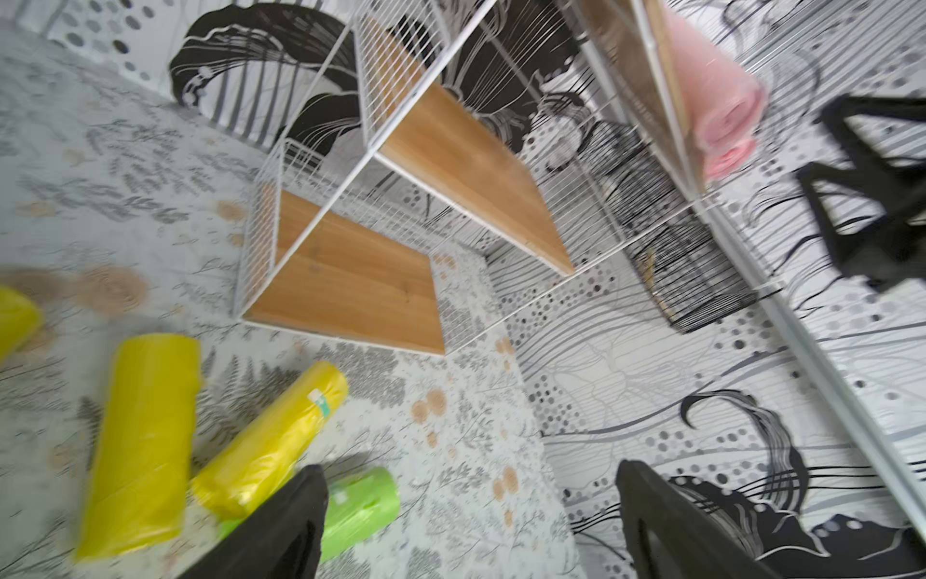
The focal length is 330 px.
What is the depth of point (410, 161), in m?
0.238
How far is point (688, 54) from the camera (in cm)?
25.8
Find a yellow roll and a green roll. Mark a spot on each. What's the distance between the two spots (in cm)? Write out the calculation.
Yellow roll: pixel (271, 440), depth ≈ 26.9 cm
Green roll: pixel (357, 506), depth ≈ 29.5 cm
Gap across the image ≈ 9.2 cm
Depth gap = 29.5 - 26.9 = 2.6 cm
Total distance = sqrt(gap across the image^2 + depth gap^2) = sqrt(9.2^2 + 2.6^2) = 9.6 cm
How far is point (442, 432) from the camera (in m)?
0.472
